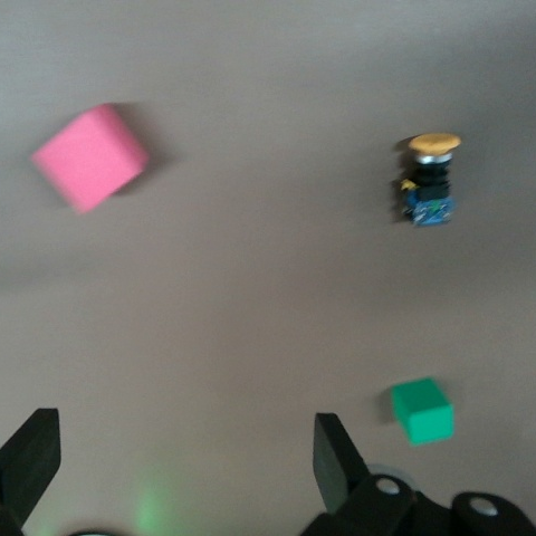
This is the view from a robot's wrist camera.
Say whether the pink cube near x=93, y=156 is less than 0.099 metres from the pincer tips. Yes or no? no
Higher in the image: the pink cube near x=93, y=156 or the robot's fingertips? the pink cube near x=93, y=156
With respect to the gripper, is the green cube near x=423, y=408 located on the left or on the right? right
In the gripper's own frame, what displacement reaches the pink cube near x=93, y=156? left by 0.084 metres; up by 0.137 metres; forward by 0.183 metres
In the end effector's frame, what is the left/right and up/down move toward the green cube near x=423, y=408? right by 0.247 metres; down by 0.119 metres
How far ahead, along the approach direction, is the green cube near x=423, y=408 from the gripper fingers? 0.315 metres
